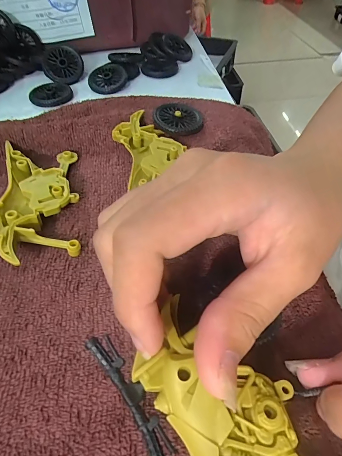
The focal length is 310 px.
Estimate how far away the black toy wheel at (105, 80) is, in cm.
30.2
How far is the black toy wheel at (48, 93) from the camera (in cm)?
29.0
